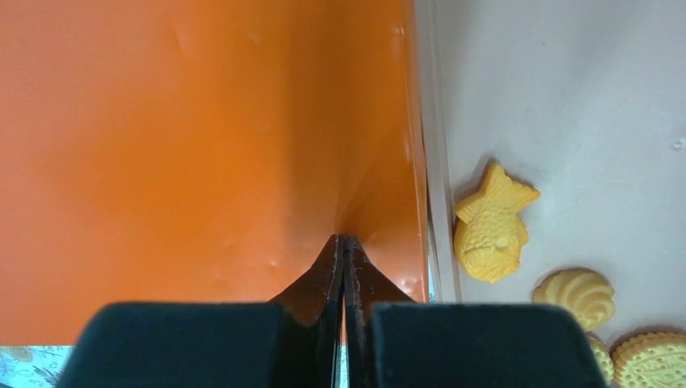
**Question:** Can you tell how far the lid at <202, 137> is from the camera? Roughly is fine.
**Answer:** Roughly 15 cm from the viewpoint.

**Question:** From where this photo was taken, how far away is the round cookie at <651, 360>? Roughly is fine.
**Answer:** It's roughly 19 cm from the lens.

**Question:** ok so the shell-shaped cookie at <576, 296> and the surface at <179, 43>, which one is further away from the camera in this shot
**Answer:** The shell-shaped cookie at <576, 296> sits farther back.

